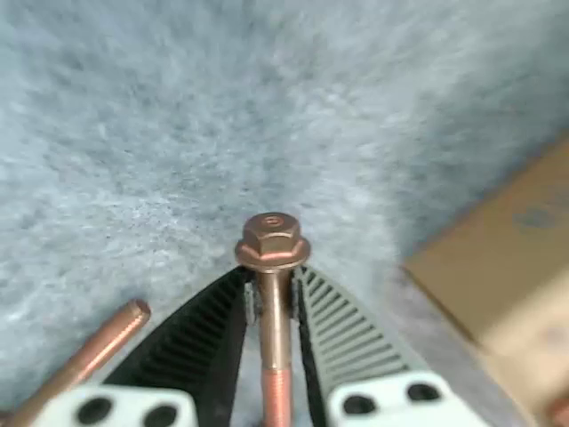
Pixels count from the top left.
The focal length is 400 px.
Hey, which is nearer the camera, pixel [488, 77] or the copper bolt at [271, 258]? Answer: the copper bolt at [271, 258]
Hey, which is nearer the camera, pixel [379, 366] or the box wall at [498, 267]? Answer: pixel [379, 366]
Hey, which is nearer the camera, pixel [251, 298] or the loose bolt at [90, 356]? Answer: pixel [251, 298]
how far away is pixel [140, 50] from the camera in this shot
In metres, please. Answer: Estimated at 0.118 metres.
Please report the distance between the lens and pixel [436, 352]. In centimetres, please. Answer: 16.8 centimetres.
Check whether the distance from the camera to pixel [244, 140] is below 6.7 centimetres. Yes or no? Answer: No
